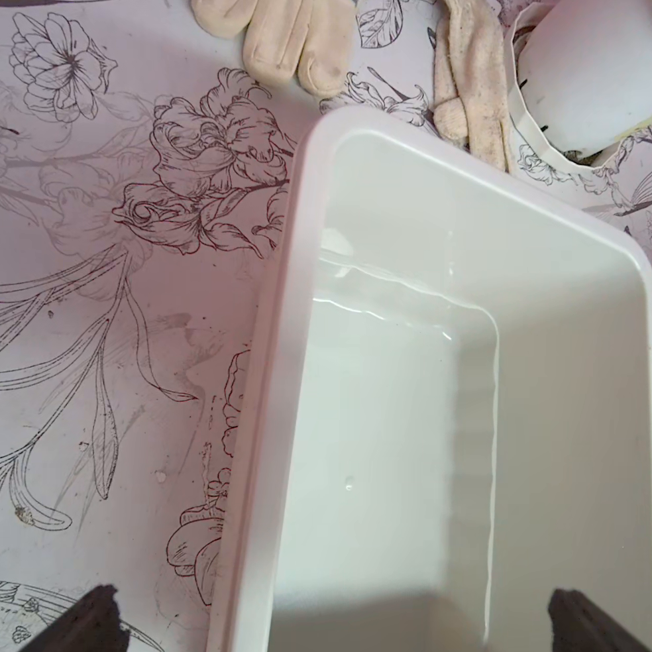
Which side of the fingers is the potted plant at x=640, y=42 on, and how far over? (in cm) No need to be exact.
22 right
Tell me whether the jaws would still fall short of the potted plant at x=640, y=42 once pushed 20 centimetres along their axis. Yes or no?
yes
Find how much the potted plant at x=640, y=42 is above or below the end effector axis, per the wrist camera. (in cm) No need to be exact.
14 up
